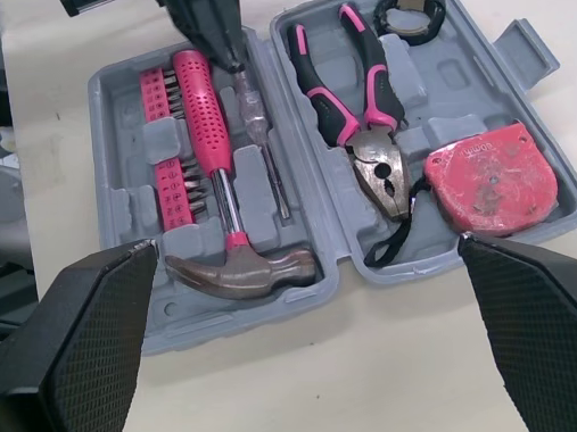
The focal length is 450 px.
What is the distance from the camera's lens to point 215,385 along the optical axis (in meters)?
0.224

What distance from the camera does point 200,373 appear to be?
227 mm

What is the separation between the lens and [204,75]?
0.945 feet

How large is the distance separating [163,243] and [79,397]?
0.620 feet

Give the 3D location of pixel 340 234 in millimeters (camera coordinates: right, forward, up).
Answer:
(27, 235, -10)

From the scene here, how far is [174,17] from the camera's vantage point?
0.198 m

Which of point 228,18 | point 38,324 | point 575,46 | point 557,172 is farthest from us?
point 575,46

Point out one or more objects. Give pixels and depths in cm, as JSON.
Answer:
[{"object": "open tool case", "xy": [115, 166], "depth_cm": 27.4}, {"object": "hammer", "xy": [206, 131], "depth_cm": 26.8}, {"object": "tape roll", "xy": [409, 14], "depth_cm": 30.4}]

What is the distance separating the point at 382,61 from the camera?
27.4 cm

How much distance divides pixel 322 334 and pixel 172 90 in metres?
0.182

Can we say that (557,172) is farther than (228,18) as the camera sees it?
Yes

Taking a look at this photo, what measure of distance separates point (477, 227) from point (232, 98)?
0.164m

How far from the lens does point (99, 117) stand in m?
0.282

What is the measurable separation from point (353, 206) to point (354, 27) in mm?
124

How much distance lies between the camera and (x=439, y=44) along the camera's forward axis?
0.952ft

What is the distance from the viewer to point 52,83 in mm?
326

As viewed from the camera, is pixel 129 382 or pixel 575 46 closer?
pixel 129 382

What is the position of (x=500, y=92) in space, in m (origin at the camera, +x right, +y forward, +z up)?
(0.122, 0.263, 0.071)
